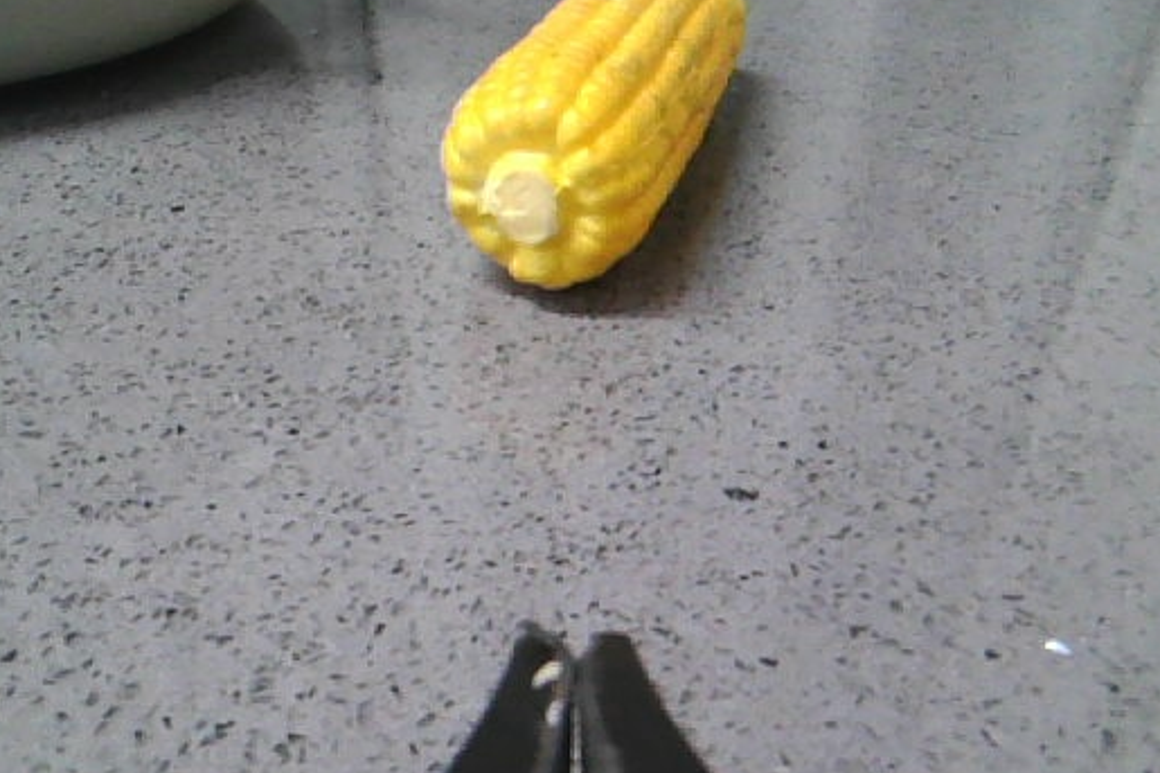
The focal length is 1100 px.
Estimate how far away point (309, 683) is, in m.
0.162
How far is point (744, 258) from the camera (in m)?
0.269
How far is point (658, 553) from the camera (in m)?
0.187
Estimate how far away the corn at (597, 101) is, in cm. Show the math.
Actual span ≈ 4.8 cm
Opposite edges: (529, 33), (677, 181)
Span in pixels = √((677 − 529)² + (181 − 33)²) = 209 px
Depth = focal length × actual span ÷ span in pixels = 1100 × 4.8 ÷ 209 = 25.3 cm
